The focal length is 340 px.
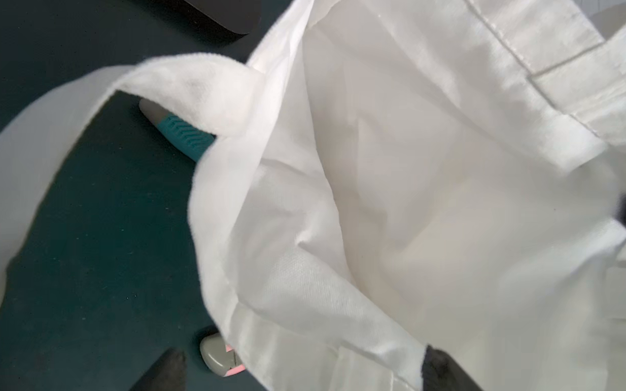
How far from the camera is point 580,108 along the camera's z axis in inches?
6.84

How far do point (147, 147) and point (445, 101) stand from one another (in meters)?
0.219

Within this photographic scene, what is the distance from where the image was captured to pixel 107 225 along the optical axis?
23.4 centimetres

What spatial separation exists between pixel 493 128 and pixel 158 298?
25.5 cm

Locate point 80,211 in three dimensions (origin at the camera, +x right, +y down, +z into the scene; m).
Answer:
(-0.152, 0.010, 0.220)

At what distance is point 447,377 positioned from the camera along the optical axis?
8.7cm

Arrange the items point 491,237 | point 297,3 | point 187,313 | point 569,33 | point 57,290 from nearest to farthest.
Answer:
point 297,3
point 569,33
point 57,290
point 491,237
point 187,313

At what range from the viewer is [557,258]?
226 millimetres

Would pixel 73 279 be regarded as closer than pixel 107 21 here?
Yes

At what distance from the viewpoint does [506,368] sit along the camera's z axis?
0.745 feet

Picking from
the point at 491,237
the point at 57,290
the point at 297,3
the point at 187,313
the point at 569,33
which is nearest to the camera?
the point at 297,3

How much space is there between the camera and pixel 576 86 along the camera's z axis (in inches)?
6.50

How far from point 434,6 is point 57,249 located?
248 mm

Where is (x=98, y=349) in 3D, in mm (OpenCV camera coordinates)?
(-138, 92, 219)

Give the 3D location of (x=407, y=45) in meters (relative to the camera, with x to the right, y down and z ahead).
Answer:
(0.049, -0.074, 0.177)

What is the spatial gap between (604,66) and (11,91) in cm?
31.6

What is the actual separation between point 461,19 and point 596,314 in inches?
7.55

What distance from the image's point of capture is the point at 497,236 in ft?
0.781

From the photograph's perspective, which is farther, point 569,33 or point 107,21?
point 107,21

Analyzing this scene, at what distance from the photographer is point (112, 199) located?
0.238 metres

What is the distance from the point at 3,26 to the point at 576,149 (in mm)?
344

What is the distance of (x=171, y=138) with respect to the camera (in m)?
0.274
